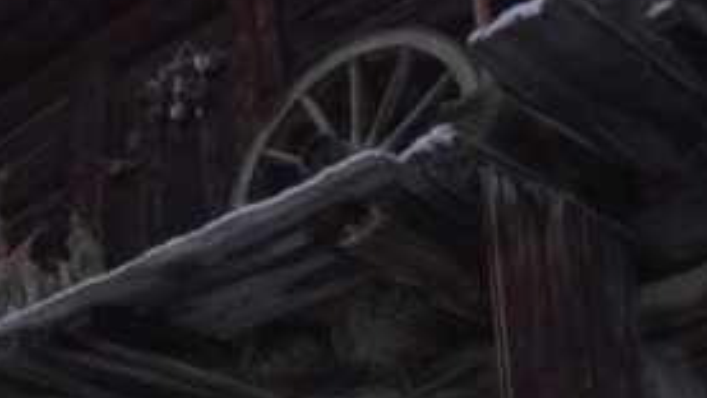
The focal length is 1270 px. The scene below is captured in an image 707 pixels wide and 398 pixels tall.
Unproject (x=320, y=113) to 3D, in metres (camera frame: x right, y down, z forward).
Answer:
(-0.14, -0.36, 5.36)

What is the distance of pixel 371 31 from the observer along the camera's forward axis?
18.3ft

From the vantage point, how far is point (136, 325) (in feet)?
13.6

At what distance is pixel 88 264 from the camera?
627 cm

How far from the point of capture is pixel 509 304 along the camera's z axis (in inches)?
136

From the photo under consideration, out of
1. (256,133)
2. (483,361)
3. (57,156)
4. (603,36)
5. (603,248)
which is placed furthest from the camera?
(57,156)

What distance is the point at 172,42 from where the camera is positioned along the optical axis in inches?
272

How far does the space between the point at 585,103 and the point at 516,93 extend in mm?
186

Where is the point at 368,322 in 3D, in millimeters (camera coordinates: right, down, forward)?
(48, 402, 4163)

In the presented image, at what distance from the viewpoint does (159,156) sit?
21.6 ft

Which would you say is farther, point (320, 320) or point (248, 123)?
point (248, 123)

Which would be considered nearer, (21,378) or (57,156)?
(21,378)

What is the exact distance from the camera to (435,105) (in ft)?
16.5

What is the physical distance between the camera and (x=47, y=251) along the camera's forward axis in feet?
23.3

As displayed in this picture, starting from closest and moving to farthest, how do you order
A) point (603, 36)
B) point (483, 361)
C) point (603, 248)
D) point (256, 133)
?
point (603, 36) < point (603, 248) < point (483, 361) < point (256, 133)

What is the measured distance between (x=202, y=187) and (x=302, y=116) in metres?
0.93

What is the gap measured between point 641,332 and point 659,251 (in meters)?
0.24

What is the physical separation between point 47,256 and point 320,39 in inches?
84.7

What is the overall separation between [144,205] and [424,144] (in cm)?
347

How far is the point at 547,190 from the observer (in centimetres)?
347

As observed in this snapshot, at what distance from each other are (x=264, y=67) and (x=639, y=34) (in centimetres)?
327

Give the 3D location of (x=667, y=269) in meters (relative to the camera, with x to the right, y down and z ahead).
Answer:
(0.89, 0.20, 3.79)
